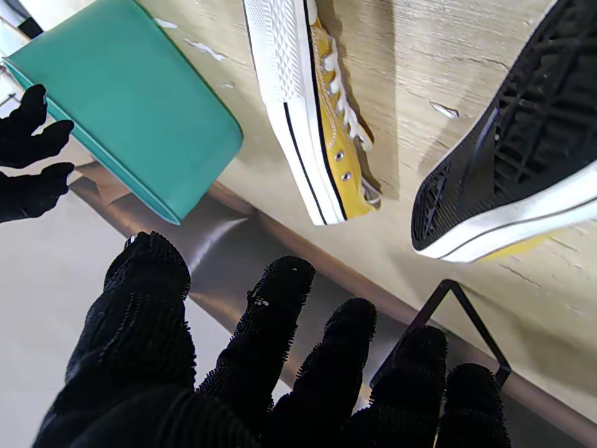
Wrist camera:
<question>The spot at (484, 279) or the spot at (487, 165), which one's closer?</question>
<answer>the spot at (487, 165)</answer>
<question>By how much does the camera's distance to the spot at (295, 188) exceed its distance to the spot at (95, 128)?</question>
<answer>172 millimetres</answer>
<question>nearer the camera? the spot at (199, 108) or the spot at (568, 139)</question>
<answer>the spot at (568, 139)</answer>
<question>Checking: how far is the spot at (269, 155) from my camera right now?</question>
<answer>482 millimetres</answer>
